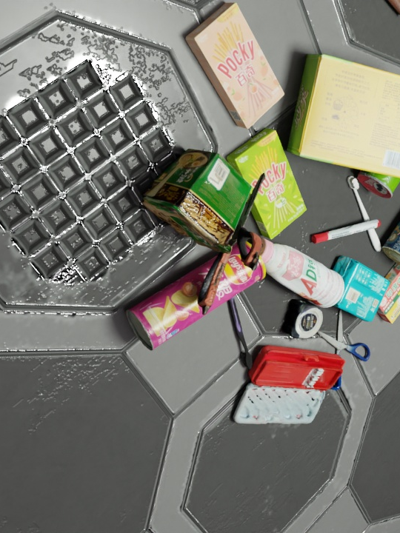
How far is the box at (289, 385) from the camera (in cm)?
123.8
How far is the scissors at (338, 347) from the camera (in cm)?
132.2
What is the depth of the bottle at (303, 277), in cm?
113.9
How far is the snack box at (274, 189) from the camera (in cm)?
107.1
